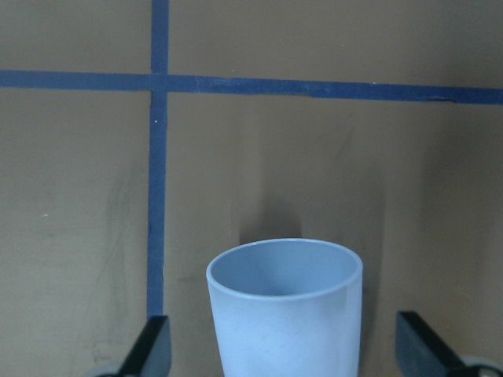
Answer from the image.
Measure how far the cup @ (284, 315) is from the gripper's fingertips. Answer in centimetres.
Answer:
0.9
